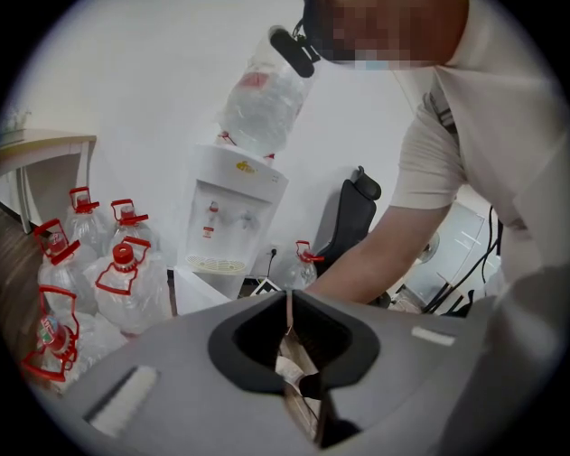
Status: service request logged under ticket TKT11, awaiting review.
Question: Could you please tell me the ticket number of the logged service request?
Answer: TKT11

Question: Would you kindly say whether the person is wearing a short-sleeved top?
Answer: Yes, they are.

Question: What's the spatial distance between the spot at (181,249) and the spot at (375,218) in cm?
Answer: 146.5 centimetres

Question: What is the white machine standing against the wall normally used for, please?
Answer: It is normally used for dispensing drinking water.

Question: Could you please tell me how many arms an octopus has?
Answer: An octopus has eight arms.

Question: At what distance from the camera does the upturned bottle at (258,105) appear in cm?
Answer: 32.0 centimetres

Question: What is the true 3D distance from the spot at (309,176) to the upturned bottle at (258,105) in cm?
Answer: 49.9 centimetres

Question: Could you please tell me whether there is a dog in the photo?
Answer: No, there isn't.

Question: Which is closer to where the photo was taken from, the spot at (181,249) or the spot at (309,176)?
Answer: The spot at (181,249)

